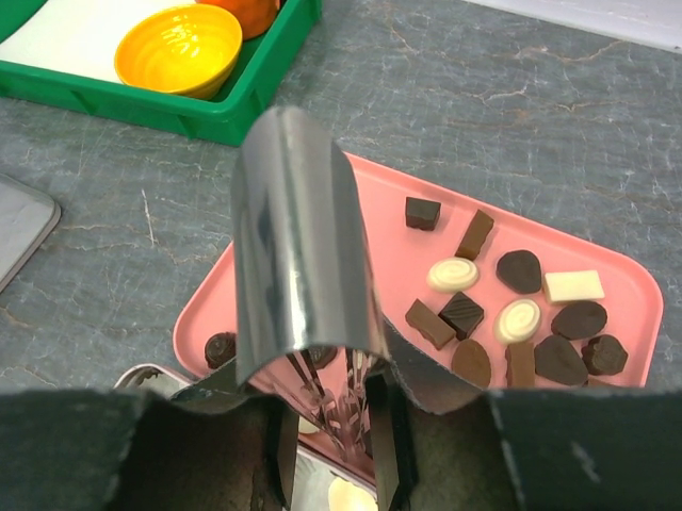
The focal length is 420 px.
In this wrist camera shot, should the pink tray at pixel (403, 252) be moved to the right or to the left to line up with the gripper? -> Left.
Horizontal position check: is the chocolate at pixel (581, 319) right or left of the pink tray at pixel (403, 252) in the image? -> Right.
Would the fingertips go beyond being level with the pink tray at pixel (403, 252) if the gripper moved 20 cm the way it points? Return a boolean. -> True
